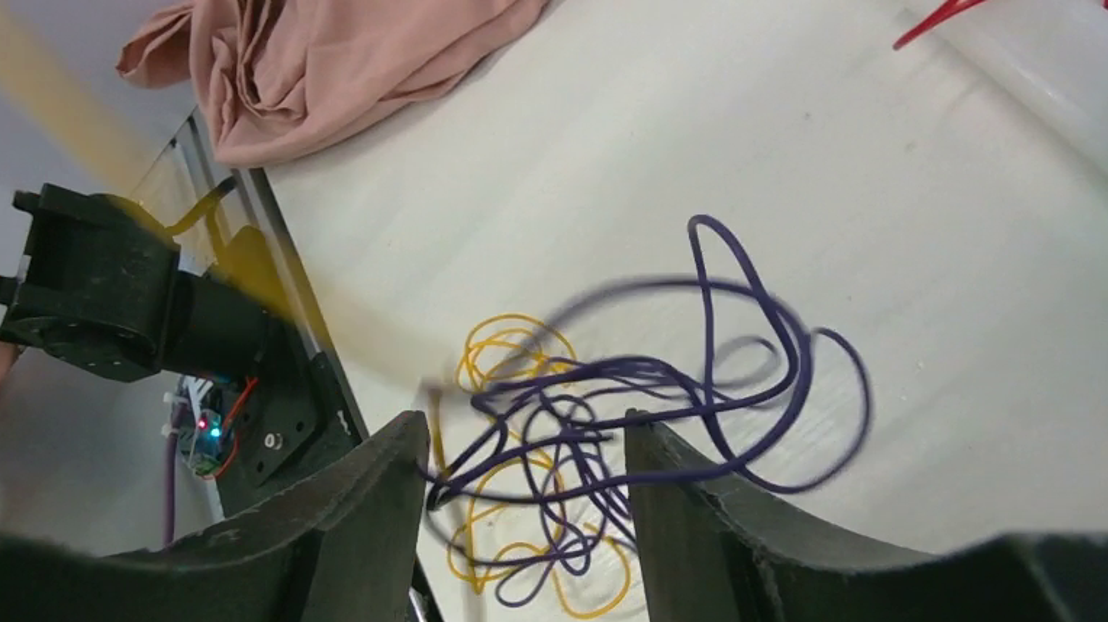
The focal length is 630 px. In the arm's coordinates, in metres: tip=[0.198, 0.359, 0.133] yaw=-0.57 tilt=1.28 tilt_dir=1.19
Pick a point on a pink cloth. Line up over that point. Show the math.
Pink cloth: pixel (303, 68)
Spot straight below the gripper: (691, 482)
Error right in the image ≈ -0.242 m
Error up in the image ≈ 0.302 m
Image right, in the arm's axes = (cos(yaw), sin(yaw)) = (cos(-0.57), sin(-0.57)) = (0.842, -0.540)
Image up, in the arm's axes = (-sin(yaw), cos(yaw)) = (0.540, 0.842)
Move = error right × image right + error up × image up = -0.242 × (0.842, -0.540) + 0.302 × (0.540, 0.842) = (-0.041, 0.385) m
New position = tip + move = (0.198, 0.359) + (-0.041, 0.385) = (0.157, 0.744) m
Distance to move = √((-0.041)² + 0.385²) = 0.387 m
Lined up before moving (within 0.02 m)? 0.387 ≥ 0.02, so no
